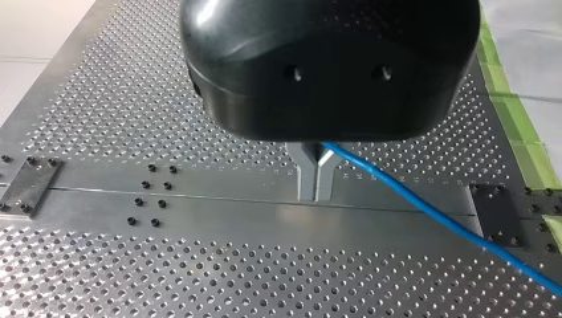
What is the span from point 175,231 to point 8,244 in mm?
201

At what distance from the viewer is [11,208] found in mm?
523

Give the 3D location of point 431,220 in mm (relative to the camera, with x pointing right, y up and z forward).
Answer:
(191, -64, 528)

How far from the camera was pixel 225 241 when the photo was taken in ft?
1.643

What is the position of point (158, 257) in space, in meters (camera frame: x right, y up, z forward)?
(-0.154, -0.104, 0.488)

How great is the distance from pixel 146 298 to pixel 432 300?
32.3cm

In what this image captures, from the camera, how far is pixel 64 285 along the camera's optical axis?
1.510 feet

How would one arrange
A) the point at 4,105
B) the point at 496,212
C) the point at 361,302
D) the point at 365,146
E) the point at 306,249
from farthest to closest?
the point at 4,105 > the point at 365,146 > the point at 496,212 > the point at 306,249 > the point at 361,302

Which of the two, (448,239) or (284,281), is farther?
(448,239)

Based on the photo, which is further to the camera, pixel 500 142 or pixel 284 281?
pixel 500 142

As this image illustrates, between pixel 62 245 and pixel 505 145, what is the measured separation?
636mm

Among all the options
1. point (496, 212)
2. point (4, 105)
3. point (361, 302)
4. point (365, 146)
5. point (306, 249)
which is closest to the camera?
point (361, 302)

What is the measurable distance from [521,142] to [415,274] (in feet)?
1.008

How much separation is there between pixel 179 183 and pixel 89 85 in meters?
0.286

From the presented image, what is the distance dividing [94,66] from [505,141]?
0.707 metres

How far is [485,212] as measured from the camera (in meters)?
0.534

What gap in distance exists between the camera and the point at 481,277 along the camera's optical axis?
47.8cm

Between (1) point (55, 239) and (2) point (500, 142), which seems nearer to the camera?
(1) point (55, 239)

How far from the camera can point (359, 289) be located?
46.4cm

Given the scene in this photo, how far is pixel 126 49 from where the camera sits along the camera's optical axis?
0.767 metres

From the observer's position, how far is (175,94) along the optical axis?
68.4 centimetres

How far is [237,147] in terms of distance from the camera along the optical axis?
60.9cm

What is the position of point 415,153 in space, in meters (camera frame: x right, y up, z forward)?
(0.196, 0.028, 0.607)
